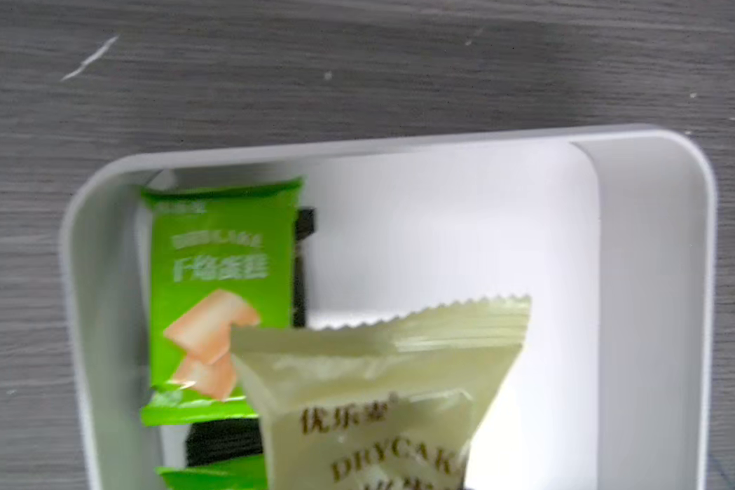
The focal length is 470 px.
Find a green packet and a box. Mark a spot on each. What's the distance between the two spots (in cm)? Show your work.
Green packet: at (219, 301), depth ≈ 14.8 cm
Box: at (689, 286), depth ≈ 14.5 cm
Gap across the image ≈ 14.6 cm
Depth gap = 14.8 - 14.5 = 0.3 cm
Distance = √(gap across the image² + depth gap²) = √(14.6² + 0.3²) = 14.6 cm
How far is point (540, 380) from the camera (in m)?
0.20
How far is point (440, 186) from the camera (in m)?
0.18
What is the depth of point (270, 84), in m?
0.17
